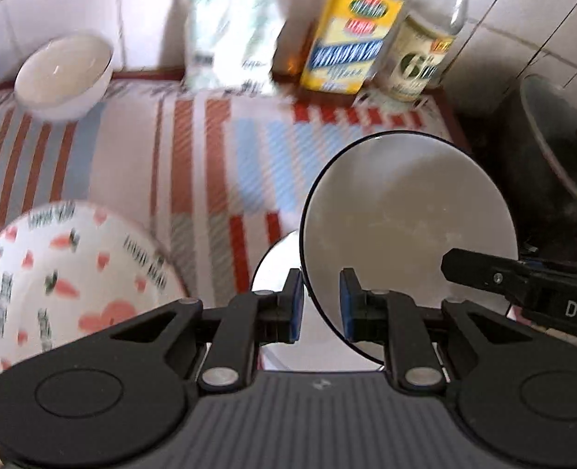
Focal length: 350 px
[request] please estimate depth for pixel x=366, y=216
[cm] A rough figure will do. Answer in JSON.
[reply] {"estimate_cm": 18}
[request] Is pixel x=536, y=200 at a shallower depth than pixel x=469, y=247? Answer in JSON.
[reply] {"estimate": false}
[request] How far into the scene is pixel x=53, y=169, counting from the camera, in cm? A rough figure will do. Answer in JSON.
[reply] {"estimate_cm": 29}
[request] How far does the camera sit from pixel x=57, y=288, in cm? A rough figure will do. Answer in JSON.
[reply] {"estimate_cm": 24}
